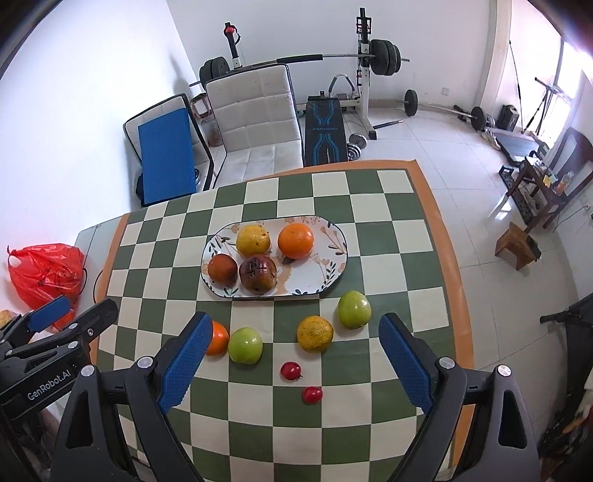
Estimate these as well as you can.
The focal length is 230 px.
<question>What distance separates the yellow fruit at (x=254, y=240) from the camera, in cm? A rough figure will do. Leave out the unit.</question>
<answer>39</answer>
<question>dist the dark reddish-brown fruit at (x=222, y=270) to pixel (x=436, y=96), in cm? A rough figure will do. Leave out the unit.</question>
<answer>271</answer>
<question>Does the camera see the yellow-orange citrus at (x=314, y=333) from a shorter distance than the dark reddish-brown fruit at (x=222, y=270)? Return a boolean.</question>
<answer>true</answer>
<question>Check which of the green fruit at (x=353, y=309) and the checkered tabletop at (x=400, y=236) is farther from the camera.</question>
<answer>checkered tabletop</answer>
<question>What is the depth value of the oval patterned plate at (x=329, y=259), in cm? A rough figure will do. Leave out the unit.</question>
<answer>41</answer>
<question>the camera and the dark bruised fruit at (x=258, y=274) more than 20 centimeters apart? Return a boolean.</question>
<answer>true</answer>
